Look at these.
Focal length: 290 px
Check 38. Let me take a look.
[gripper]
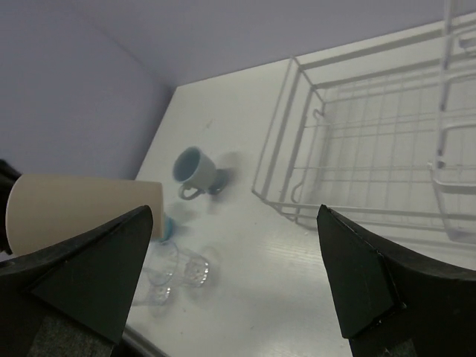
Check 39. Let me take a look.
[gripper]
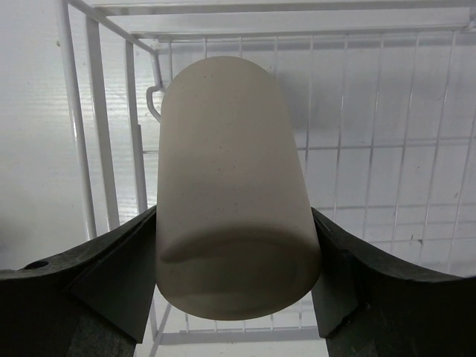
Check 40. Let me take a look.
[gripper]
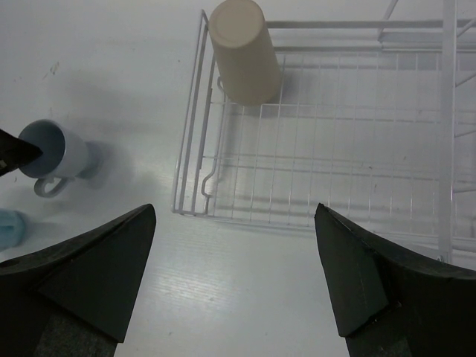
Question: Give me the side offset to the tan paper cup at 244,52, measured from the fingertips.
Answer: Right: 0.4 centimeters.

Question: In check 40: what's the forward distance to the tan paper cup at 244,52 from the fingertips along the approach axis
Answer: About 22.8 centimeters.

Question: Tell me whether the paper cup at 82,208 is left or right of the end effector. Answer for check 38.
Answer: Left.

